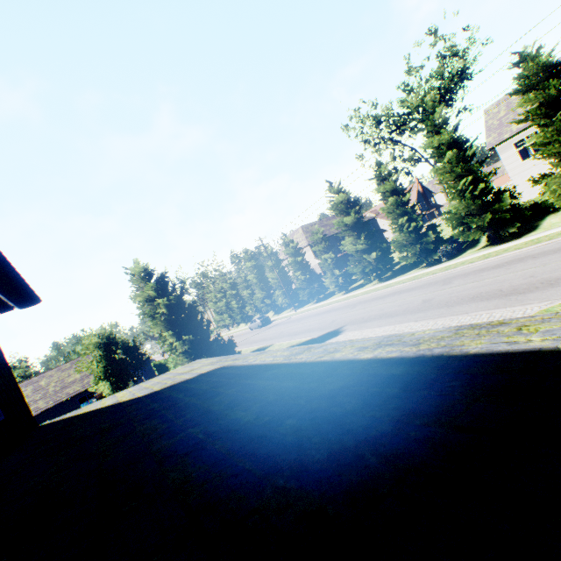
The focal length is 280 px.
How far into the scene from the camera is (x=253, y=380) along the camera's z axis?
4062 mm

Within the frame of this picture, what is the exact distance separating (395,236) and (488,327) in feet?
86.0

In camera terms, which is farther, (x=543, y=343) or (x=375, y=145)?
(x=375, y=145)

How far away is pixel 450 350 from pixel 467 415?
139 cm

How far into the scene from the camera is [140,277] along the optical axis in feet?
63.0

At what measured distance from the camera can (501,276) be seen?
1395 cm

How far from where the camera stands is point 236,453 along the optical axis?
1812 mm

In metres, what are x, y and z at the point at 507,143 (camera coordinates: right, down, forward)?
(21.24, -12.81, 26.19)

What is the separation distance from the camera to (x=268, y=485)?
1.35 metres

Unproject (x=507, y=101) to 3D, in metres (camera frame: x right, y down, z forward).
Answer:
(22.80, -18.03, 28.22)

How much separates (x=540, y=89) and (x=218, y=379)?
78.8ft

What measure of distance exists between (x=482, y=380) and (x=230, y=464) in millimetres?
1663

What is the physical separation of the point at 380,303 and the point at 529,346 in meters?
19.2

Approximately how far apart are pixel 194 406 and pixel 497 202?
24839 mm

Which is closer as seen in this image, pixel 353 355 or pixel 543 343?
pixel 543 343

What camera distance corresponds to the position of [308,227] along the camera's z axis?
5297 centimetres

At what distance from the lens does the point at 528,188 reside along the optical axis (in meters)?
26.2

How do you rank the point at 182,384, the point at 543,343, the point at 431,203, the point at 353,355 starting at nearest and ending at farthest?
the point at 543,343
the point at 353,355
the point at 182,384
the point at 431,203

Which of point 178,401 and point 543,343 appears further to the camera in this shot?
point 178,401

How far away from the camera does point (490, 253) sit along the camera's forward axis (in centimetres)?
1911

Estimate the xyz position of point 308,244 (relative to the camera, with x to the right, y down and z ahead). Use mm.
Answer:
(4681, -5978, 46094)

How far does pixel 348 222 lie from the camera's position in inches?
1153

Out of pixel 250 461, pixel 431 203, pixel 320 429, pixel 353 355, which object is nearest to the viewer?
pixel 250 461
